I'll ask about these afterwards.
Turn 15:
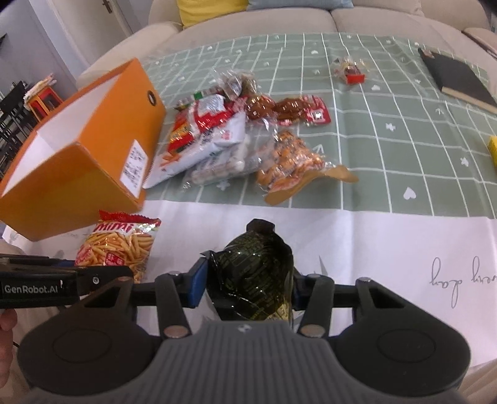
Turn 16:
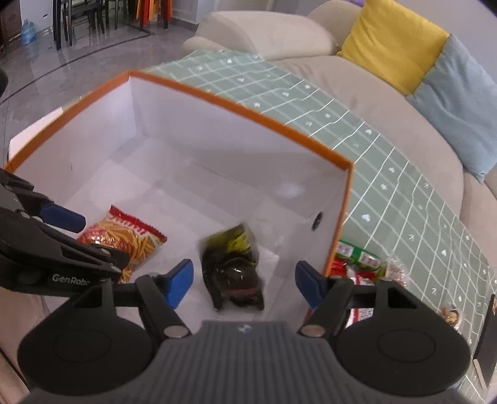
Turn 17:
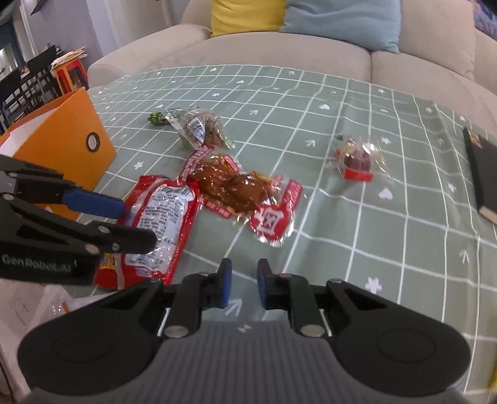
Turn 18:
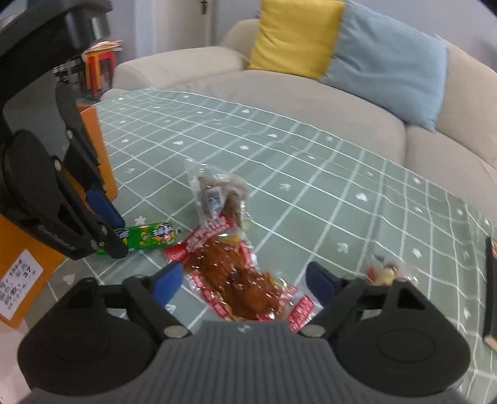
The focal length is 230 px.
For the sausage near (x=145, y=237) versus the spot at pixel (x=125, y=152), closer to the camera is the sausage near (x=145, y=237).
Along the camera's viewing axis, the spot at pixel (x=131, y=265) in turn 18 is 19.0 centimeters out.
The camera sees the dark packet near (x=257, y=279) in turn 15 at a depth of 12.5 centimeters.
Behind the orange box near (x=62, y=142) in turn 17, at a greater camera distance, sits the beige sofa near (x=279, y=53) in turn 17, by 30.6 centimeters.
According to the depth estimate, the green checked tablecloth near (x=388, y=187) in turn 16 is 37.7 centimeters from the camera.
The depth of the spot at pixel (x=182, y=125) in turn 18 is 40.3 centimeters.
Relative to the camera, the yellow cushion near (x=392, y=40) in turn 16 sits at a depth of 60.0 centimeters.
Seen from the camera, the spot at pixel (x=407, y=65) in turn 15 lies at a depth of 29.4 centimeters.
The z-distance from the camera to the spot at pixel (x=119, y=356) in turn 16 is 4.3 centimeters.
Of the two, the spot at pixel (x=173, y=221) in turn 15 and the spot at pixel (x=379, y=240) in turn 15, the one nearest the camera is the spot at pixel (x=379, y=240) in turn 15.
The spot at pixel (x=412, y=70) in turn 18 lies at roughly 50.4 centimeters from the camera.
